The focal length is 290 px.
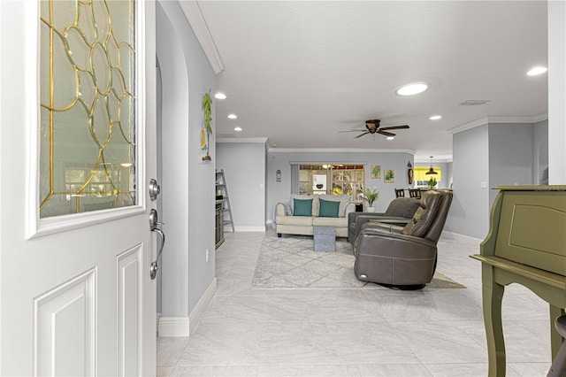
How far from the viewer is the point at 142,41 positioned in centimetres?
107

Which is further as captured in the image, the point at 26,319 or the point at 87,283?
the point at 87,283

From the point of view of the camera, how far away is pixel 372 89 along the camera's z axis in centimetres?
368

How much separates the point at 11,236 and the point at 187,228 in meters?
1.58

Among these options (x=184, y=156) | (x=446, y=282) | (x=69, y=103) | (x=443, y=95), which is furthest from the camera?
(x=443, y=95)

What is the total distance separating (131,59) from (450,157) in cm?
1298

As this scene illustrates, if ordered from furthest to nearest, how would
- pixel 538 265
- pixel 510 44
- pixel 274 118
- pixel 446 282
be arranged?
pixel 274 118
pixel 446 282
pixel 510 44
pixel 538 265

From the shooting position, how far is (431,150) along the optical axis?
927 centimetres

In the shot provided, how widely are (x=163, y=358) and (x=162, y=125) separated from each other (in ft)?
5.09

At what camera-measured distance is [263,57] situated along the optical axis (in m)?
2.78

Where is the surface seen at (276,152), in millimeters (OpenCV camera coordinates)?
(-205, -1108, 8922)

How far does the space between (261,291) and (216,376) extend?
1342 millimetres

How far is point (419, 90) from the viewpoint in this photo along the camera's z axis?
365cm

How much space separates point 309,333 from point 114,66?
2.01m

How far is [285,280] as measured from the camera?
10.9 ft

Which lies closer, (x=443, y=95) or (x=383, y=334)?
(x=383, y=334)

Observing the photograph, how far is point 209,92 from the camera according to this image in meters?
2.67

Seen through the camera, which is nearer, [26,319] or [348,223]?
[26,319]

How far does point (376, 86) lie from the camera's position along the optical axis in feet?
11.7

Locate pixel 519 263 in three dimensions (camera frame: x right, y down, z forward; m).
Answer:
(0.95, 0.30, 1.16)

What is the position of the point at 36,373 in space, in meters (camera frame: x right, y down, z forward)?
(-0.51, 0.38, 0.59)

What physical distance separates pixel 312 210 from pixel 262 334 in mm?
4703

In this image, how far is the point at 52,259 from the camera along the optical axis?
633 millimetres
